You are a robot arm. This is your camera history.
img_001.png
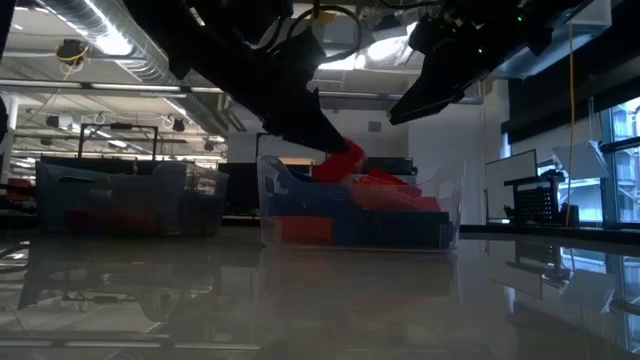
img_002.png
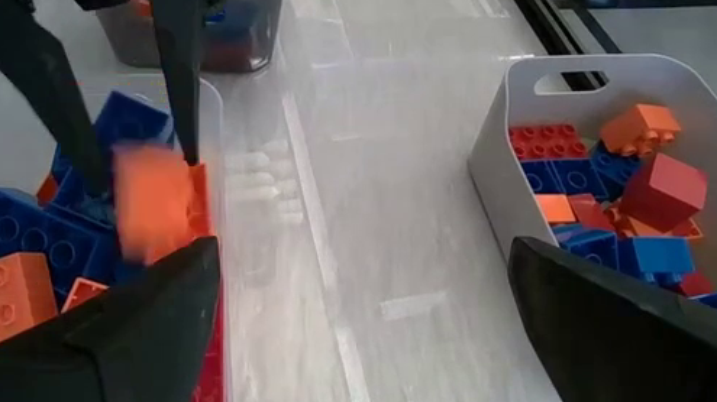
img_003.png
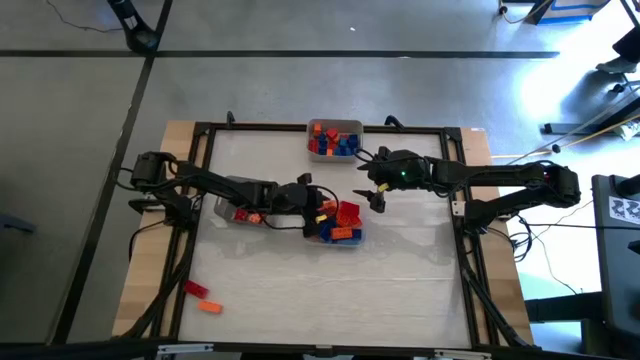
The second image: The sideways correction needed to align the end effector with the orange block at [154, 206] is 7.1 centimetres left.
